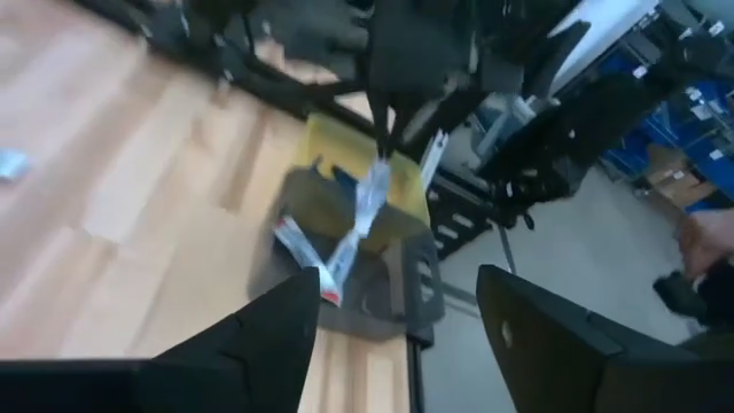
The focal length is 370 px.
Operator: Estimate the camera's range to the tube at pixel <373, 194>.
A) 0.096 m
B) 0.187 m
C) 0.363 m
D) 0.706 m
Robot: C)
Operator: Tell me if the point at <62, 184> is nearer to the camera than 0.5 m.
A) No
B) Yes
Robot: B)
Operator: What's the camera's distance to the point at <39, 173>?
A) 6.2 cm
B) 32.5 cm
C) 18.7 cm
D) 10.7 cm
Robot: B)
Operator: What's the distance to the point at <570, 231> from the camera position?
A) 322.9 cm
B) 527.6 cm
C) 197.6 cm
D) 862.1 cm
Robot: A)
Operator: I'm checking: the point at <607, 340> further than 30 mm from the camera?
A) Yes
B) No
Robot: A)
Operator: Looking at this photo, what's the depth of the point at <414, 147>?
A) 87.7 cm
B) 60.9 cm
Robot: B)
